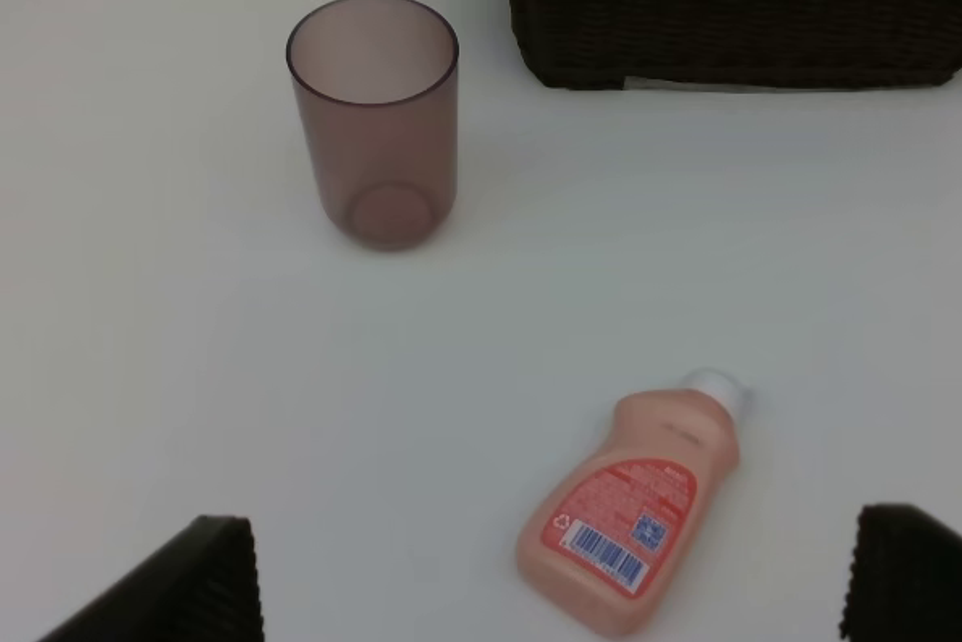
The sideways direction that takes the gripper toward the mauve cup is left.
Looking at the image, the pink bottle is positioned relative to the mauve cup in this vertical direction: down.
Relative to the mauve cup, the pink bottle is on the right in the image.
